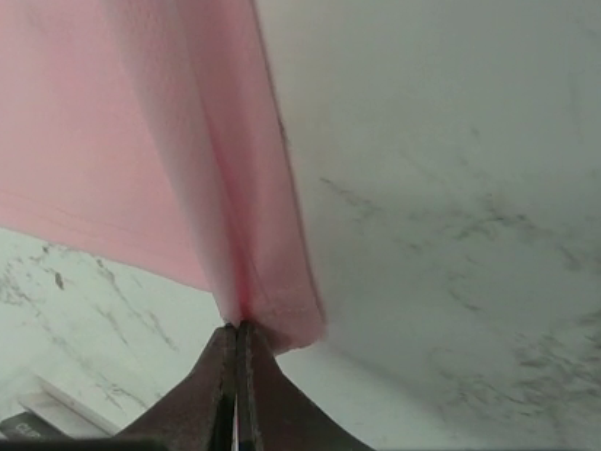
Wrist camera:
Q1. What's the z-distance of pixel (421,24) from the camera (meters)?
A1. 0.100 metres.

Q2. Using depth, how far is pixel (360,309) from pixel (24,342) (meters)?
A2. 0.258 metres.

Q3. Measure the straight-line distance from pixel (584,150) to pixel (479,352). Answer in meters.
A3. 0.050 metres.

